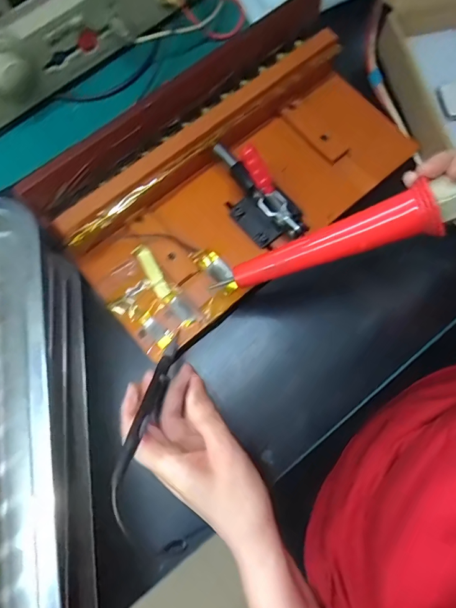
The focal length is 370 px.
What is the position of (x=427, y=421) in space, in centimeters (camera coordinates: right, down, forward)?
(20.7, 12.2, 38.5)

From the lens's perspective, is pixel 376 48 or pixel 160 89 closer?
pixel 160 89

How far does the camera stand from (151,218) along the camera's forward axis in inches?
14.09

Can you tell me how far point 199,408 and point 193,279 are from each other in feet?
0.404

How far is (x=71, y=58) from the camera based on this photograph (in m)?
0.398

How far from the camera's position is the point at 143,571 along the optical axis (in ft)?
1.024

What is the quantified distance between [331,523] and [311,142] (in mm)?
390

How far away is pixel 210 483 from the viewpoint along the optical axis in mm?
256

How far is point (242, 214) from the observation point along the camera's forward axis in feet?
1.177

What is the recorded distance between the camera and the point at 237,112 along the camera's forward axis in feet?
1.170

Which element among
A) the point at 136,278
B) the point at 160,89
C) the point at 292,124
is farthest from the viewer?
the point at 292,124

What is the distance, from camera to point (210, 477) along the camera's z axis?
25.7cm

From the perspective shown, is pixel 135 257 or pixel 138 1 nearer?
pixel 135 257

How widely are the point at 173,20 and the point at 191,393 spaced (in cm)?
42.4

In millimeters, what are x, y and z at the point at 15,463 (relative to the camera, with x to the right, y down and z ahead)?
(-149, 112, 260)

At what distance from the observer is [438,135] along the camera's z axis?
1.214ft

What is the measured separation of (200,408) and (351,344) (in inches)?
7.48

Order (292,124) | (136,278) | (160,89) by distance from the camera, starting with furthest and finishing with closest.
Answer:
1. (292,124)
2. (136,278)
3. (160,89)

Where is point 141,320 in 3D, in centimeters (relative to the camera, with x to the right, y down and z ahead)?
(-7.8, 1.5, 33.7)

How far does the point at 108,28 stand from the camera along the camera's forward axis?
0.400 meters

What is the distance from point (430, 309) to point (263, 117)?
0.261 m

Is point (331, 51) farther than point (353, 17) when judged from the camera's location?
No

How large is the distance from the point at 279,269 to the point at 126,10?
0.363 meters
